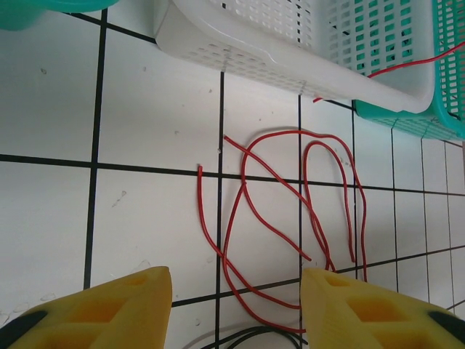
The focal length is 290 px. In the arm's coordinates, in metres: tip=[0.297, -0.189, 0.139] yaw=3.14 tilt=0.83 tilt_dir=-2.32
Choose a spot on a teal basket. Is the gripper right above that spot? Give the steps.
Teal basket: at (441, 121)
Where the gripper would land: (122, 242)
Error right in the picture ≈ 0.258 m
Error up in the picture ≈ 0.104 m
Picture right, in the arm's axes = (cos(yaw), sin(yaw)) = (cos(3.14), sin(3.14)) = (-1.000, 0.002)
Picture up, in the arm's axes = (-sin(yaw), cos(yaw)) = (-0.002, -1.000)
Move = error right × picture right + error up × picture up = 0.258 × (-1.000, 0.002) + 0.104 × (-0.002, -1.000) = (-0.258, -0.103) m
New position = tip + move = (0.297, -0.189) + (-0.258, -0.103) = (0.039, -0.292) m
Distance to move = √((-0.258)² + (-0.103)²) = 0.278 m
Lined up (within 0.02 m)? 0.278 ≥ 0.02, so no
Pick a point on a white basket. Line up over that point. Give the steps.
White basket: at (380, 36)
Where the gripper would land: (122, 242)
Error right in the picture ≈ 0.220 m
Error up in the picture ≈ 0.193 m
Picture right, in the arm's axes = (cos(yaw), sin(yaw)) = (cos(3.14), sin(3.14)) = (-1.000, 0.002)
Picture up, in the arm's axes = (-sin(yaw), cos(yaw)) = (-0.002, -1.000)
Move = error right × picture right + error up × picture up = 0.220 × (-1.000, 0.002) + 0.193 × (-0.002, -1.000) = (-0.220, -0.193) m
New position = tip + move = (0.297, -0.189) + (-0.220, -0.193) = (0.077, -0.382) m
Distance to move = √((-0.220)² + (-0.193)²) = 0.293 m
Already lined up (within 0.02 m)? 0.293 ≥ 0.02, so no
